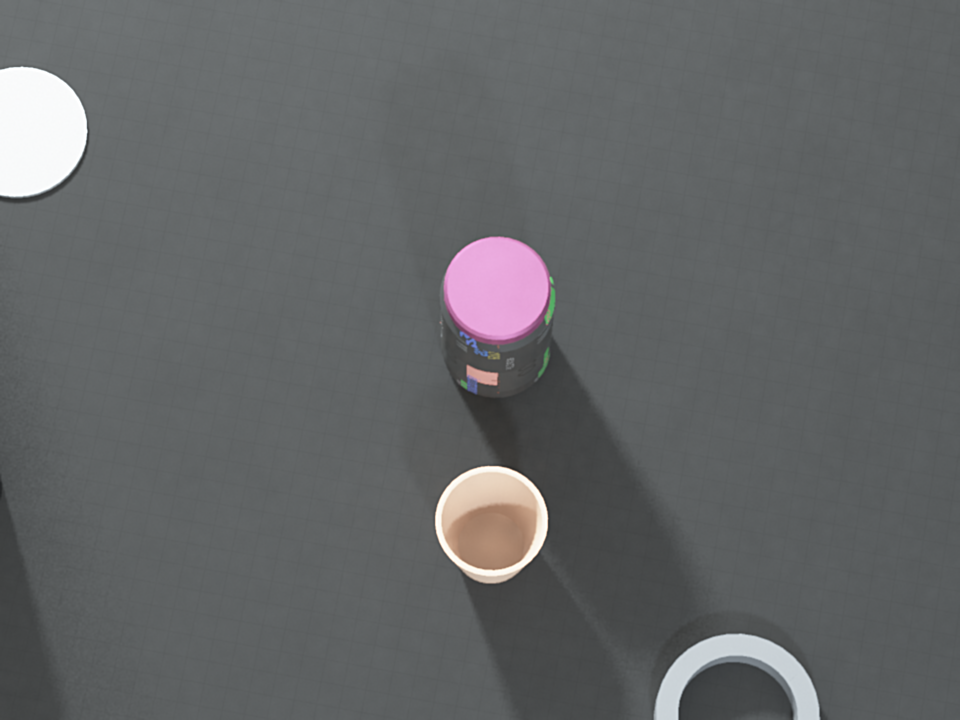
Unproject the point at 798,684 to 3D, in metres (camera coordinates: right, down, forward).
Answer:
(0.202, 0.206, 1.907)

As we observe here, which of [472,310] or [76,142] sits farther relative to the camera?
[76,142]

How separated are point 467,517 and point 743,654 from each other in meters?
0.198

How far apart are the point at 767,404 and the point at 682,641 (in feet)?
0.553

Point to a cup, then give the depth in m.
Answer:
(491, 523), 1.956 m

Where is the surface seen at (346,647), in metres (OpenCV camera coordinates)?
(-0.086, 0.185, 1.937)

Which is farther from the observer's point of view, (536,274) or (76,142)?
(76,142)

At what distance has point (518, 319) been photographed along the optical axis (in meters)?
1.856

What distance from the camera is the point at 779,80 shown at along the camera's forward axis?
2.043 m

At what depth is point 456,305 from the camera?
1.858 m

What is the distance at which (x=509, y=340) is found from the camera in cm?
185.9

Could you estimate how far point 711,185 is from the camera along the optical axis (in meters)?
2.023

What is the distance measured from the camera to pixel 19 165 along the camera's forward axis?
2.021 meters

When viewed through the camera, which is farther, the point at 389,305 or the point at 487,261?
the point at 389,305

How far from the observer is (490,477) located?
1.901m

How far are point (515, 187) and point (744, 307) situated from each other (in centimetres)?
17.4

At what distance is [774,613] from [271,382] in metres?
0.362

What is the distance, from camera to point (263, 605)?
194.5cm
